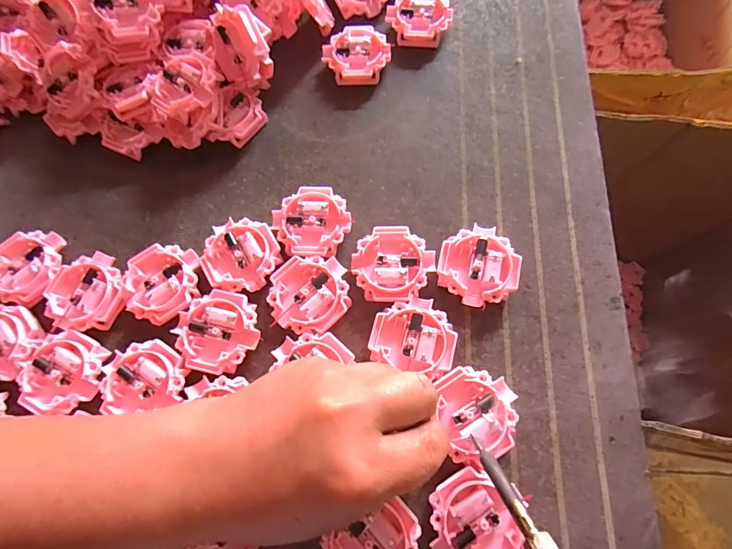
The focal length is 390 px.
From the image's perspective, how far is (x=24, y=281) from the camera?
0.273 metres

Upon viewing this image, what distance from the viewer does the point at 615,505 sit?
0.724 ft

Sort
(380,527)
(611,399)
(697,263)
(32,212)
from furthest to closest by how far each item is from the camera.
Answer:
(697,263) > (32,212) > (611,399) > (380,527)

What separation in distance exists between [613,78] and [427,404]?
57.6 centimetres

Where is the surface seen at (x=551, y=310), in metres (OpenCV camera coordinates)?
(0.123, 0.024, 0.259)

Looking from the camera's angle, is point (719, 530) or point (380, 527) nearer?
point (380, 527)

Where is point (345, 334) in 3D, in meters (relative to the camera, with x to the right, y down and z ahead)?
(-0.014, 0.040, 0.262)

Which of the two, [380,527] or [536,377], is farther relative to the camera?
[536,377]

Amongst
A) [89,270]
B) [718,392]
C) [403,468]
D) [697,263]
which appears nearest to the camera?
[403,468]

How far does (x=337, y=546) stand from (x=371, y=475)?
9.4 cm

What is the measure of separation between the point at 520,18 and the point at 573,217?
19.3 cm

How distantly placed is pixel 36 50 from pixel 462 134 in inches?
14.13

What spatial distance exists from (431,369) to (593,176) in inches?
7.52

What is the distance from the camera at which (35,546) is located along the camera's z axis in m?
0.156

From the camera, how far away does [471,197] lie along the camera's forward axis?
11.39 inches

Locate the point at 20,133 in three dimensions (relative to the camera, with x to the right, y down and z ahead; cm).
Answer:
(-29.8, -12.1, 33.5)

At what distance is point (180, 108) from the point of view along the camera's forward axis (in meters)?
0.287

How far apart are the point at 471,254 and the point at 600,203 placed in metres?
0.109

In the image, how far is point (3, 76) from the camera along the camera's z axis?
1.081 feet

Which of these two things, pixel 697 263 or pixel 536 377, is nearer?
pixel 536 377

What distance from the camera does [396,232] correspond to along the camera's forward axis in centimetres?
27.0

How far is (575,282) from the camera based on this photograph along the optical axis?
0.264m

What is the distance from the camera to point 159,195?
306 mm
